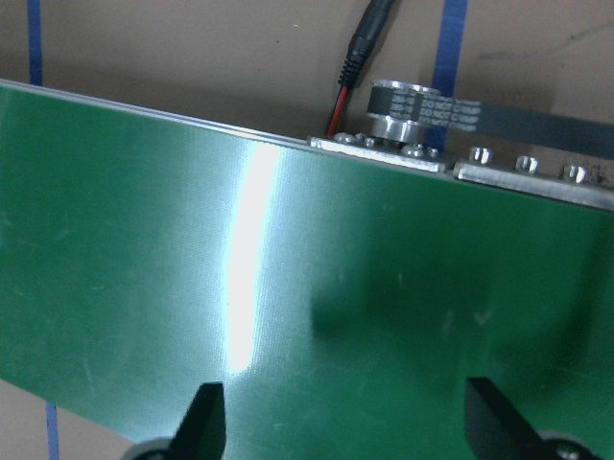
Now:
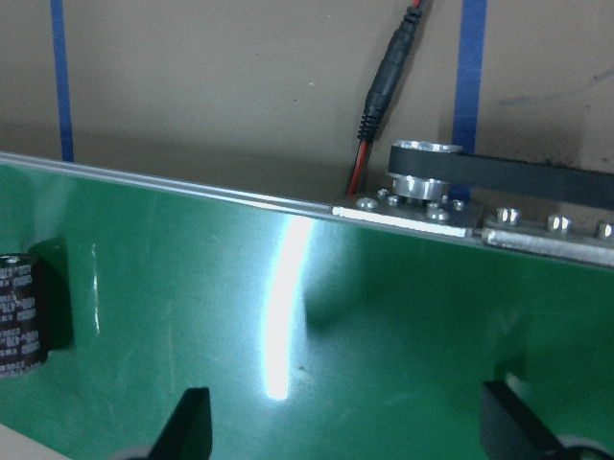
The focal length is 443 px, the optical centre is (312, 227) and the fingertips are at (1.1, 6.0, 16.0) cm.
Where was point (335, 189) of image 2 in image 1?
[313, 132]
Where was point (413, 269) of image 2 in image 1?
[386, 203]
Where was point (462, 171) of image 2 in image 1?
[439, 112]
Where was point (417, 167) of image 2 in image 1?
[396, 106]
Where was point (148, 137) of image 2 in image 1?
[121, 70]
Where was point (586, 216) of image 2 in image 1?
[553, 159]
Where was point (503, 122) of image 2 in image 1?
[481, 76]
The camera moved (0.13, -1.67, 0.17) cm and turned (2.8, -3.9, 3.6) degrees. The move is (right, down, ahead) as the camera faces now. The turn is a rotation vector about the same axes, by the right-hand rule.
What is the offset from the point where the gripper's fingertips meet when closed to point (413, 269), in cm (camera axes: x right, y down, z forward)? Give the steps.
In image 1: (386, 203)
Lens distortion: small
Corrected for the turn = (386, 203) rotated by (-2.8, 3.9, -3.6) degrees = (416, 219)
Parallax in y = 219 − 269 = -50 px
Pixels from centre = 219 − 227 = -8 px
Depth = (focal length × move down − pixels from centre × move ahead) / parallax = (443 × (-1.67) − (-8) × 0.17) / (-50) = (-739.81 − (-1.36)) / (-50) = -738.45 / (-50) = 14.8 cm
Right of the camera = (x − centre x) × depth / focal length = (413 − 312) × 14.8 / 443 = 3.4 cm
Down from the camera = (y − centre y) × depth / focal length = (269 − 227) × 14.8 / 443 = 1.4 cm
Offset = (right, down, depth) − fingertips = (3.4, 1.4, 14.8) − (1.1, 6.0, 16.0) = (2.3, -4.6, -1.2) cm
Between the fingers? no
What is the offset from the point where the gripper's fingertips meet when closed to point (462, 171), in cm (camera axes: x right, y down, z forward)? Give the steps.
In image 1: (439, 112)
Lens distortion: small
Corrected for the turn = (439, 112) rotated by (-2.8, 3.9, -3.6) degrees = (464, 124)
Parallax in y = 124 − 171 = -47 px
Pixels from centre = 124 − 227 = -103 px
Depth = (focal length × move down − pixels from centre × move ahead) / parallax = (443 × (-1.67) − (-103) × 0.17) / (-47) = (-739.81 − (-17.51)) / (-47) = -722.3 / (-47) = 15.4 cm
Right of the camera = (x − centre x) × depth / focal length = (462 − 312) × 15.4 / 443 = 5.2 cm
Down from the camera = (y − centre y) × depth / focal length = (171 − 227) × 15.4 / 443 = -1.9 cm
Offset = (right, down, depth) − fingertips = (5.2, -1.9, 15.4) − (1.1, 6.0, 16.0) = (4.1, -7.9, -0.6) cm
Between the fingers? no
